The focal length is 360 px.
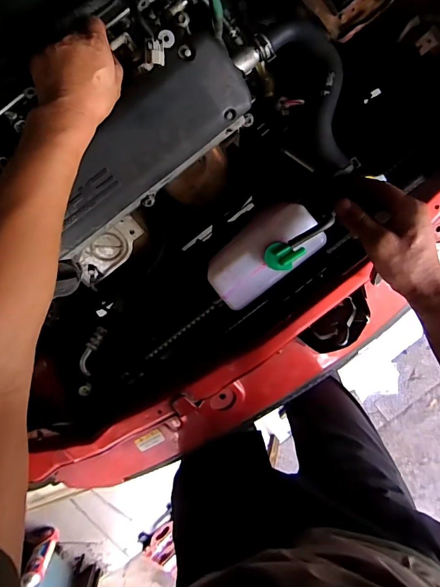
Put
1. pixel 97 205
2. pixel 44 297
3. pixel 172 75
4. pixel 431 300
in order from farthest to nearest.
pixel 97 205
pixel 172 75
pixel 431 300
pixel 44 297

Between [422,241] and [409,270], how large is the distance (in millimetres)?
31

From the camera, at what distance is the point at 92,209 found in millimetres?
463

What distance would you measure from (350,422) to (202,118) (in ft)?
1.890

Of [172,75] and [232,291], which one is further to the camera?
[232,291]

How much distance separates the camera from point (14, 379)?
11.44 inches

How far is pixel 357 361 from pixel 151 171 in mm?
1319

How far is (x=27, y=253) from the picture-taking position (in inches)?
11.71

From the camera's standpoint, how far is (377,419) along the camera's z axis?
5.190ft

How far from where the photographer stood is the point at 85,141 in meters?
0.345

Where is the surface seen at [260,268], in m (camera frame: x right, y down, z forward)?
(0.057, -0.044, 0.531)

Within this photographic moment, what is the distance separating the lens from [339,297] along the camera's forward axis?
519mm

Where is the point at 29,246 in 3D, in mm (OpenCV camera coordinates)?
(-156, -43, 298)

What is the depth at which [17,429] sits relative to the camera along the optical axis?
0.279 meters

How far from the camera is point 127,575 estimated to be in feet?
5.448

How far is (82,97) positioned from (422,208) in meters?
0.360

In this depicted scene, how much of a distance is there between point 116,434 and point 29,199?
37.9 cm

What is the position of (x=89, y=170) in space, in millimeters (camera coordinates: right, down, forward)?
(-164, -157, 433)

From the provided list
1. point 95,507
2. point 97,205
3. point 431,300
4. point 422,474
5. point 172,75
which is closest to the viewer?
point 431,300

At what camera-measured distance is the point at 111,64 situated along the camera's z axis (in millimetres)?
355

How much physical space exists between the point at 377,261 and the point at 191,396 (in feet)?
1.086

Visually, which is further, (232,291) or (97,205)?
(232,291)

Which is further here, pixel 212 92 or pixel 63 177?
pixel 212 92
